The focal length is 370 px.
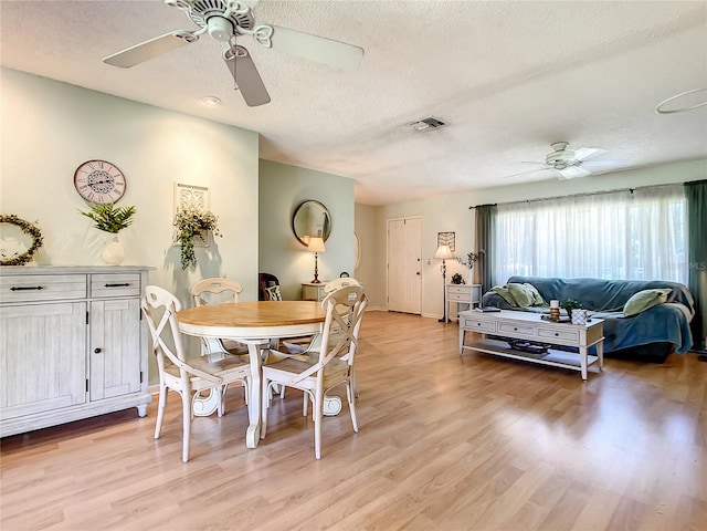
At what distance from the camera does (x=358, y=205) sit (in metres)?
8.31

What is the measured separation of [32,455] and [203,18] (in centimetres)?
258

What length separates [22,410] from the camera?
2.25 metres

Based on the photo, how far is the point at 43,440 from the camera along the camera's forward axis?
2334 mm

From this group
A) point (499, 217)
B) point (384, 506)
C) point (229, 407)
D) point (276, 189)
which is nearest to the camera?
point (384, 506)

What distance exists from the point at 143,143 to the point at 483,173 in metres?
4.42

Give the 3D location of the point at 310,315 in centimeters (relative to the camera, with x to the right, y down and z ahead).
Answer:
(-27, 32, 236)

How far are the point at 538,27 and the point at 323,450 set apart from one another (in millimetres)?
2734

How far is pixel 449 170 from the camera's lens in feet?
17.7

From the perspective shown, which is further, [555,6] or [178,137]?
[178,137]

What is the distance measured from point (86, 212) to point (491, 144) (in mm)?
3967

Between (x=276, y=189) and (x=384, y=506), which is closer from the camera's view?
(x=384, y=506)

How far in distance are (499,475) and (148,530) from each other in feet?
5.50

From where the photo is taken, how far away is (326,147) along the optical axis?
439 centimetres

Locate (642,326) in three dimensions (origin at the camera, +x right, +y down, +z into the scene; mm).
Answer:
(3237, 687, 4125)

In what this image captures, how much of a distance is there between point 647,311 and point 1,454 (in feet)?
18.9

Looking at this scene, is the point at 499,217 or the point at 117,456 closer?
the point at 117,456

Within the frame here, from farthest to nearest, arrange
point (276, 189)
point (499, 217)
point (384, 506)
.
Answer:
point (499, 217)
point (276, 189)
point (384, 506)

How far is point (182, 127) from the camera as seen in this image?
11.0 ft

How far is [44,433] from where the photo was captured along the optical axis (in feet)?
8.00

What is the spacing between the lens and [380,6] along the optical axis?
1.91 meters

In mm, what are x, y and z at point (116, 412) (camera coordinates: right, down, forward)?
(-1755, 1084, 2727)

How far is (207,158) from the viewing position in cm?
349
